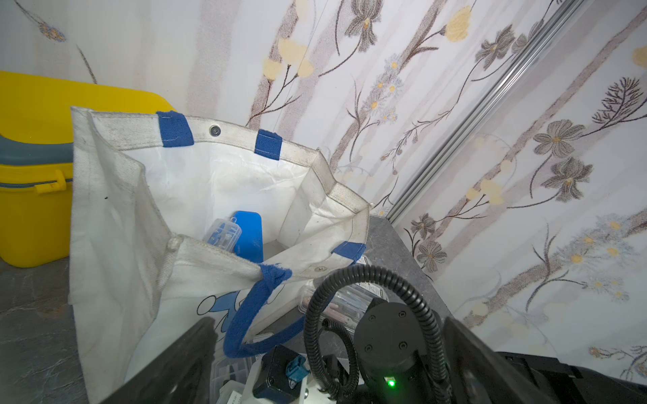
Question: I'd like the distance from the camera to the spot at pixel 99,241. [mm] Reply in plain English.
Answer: 218 mm from the camera.

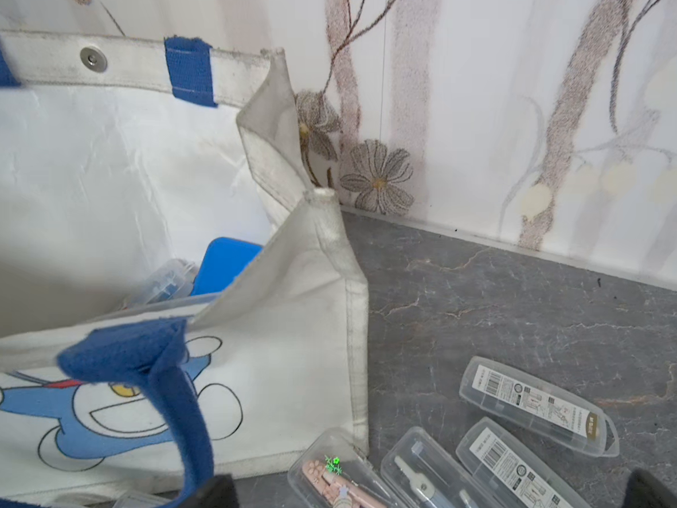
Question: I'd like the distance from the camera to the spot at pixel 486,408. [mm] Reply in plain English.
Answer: 320 mm from the camera.

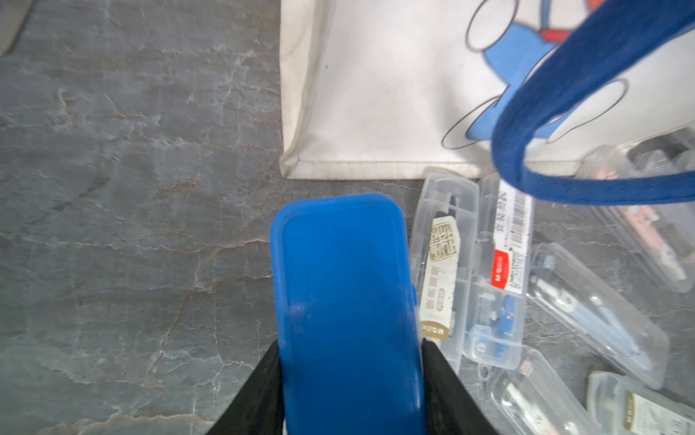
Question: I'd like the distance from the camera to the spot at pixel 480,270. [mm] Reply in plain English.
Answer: 163 mm from the camera.

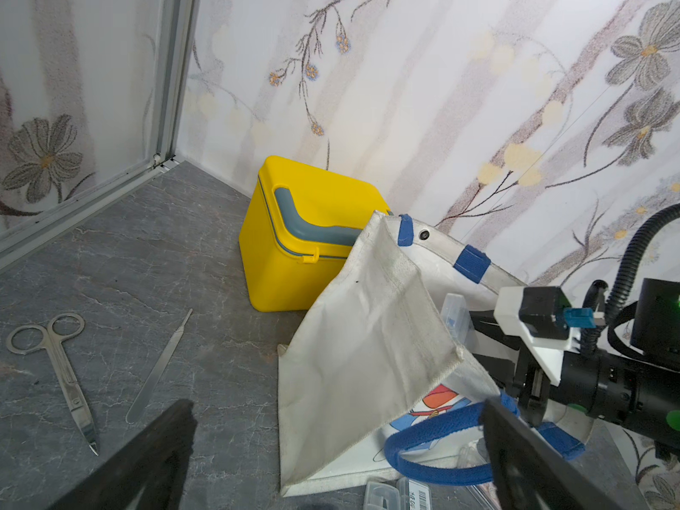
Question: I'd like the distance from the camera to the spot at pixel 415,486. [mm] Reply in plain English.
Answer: 339 mm from the camera.

